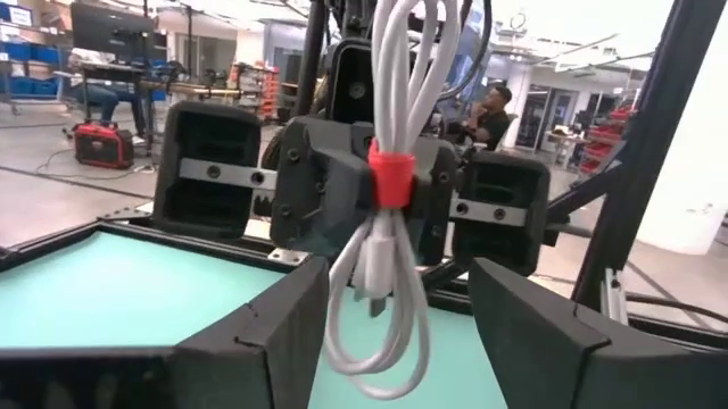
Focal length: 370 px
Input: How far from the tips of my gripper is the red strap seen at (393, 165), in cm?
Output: Distance is 3.2cm.
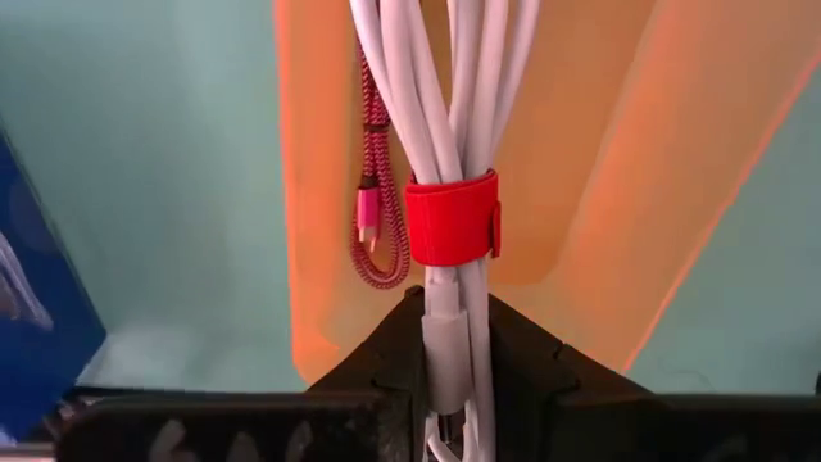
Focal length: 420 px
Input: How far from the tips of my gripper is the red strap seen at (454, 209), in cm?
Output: Distance is 4.1cm.
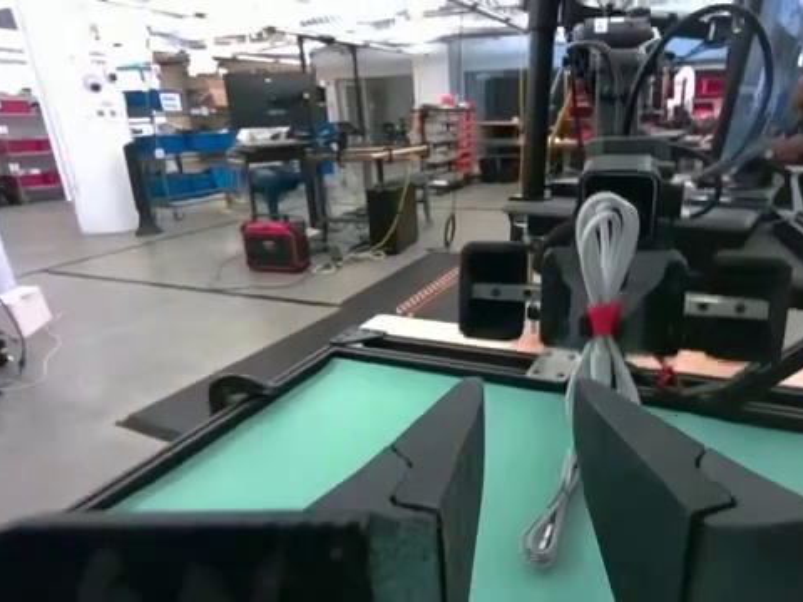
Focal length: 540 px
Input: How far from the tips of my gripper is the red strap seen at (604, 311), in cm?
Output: Distance is 15.5cm.
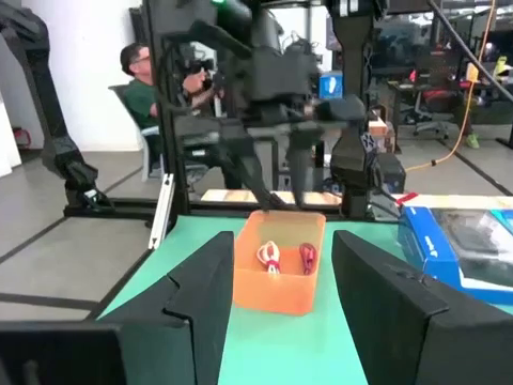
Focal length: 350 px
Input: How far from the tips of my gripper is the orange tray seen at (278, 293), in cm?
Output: Distance is 35.3cm.
